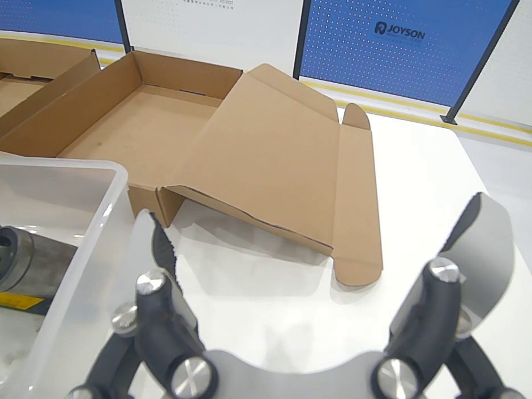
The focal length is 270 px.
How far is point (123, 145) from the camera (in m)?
0.401
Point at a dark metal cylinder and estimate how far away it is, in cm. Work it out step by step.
Location: (40, 261)
Endpoints: (17, 293), (31, 233)
Span in the image = √((31 − 17)² + (293 − 233)²) = 62 px
Actual span ≈ 5.1 cm
Depth = focal length × actual span / span in the image = 270 × 5.1 / 62 = 22.2 cm
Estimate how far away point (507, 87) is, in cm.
213.3
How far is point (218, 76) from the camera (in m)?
0.502
